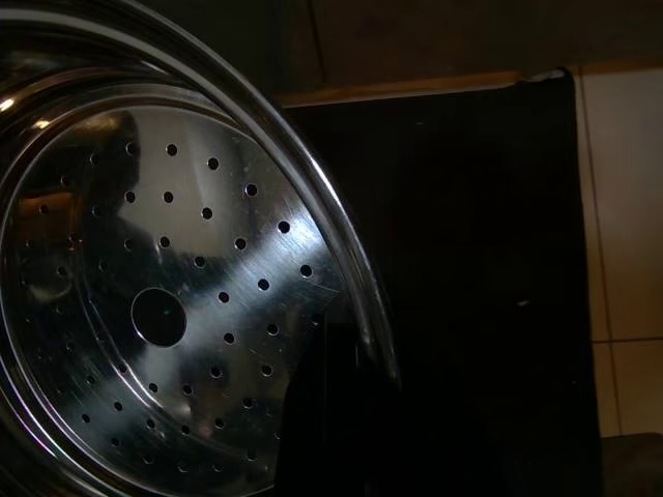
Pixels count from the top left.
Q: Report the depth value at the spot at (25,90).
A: It's about 15.7 centimeters away.
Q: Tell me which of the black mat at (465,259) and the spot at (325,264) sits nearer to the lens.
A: The spot at (325,264) is closer to the camera.
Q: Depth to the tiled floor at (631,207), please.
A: Estimated at 55.7 centimeters.
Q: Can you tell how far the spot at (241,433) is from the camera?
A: That's 17.8 centimeters.
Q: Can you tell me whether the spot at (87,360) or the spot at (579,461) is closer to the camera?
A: Closer: the spot at (87,360)
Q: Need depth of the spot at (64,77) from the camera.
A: Estimated at 15.0 centimeters.
